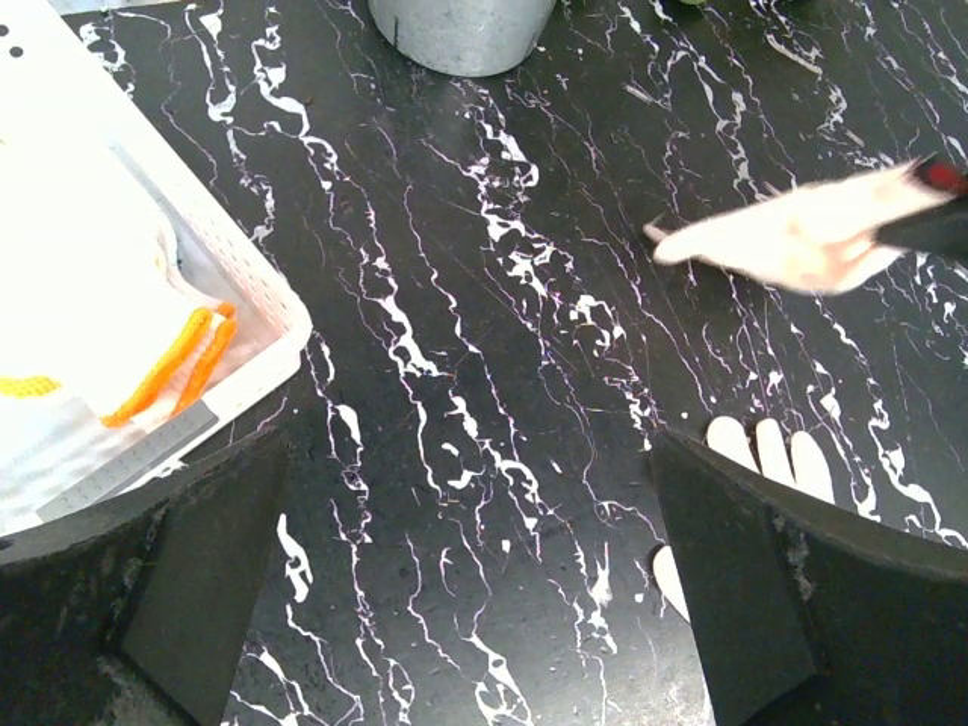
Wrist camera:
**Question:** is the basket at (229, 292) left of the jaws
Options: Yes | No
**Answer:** Yes

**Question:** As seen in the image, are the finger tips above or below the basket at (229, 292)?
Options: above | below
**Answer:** below

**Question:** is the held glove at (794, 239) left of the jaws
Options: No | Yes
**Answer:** No

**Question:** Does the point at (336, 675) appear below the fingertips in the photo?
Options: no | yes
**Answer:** yes

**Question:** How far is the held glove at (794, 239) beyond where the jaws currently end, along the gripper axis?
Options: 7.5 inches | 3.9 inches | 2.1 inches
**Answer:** 7.5 inches

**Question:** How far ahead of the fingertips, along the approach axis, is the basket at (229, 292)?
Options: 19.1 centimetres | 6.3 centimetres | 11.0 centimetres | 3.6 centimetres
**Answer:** 19.1 centimetres

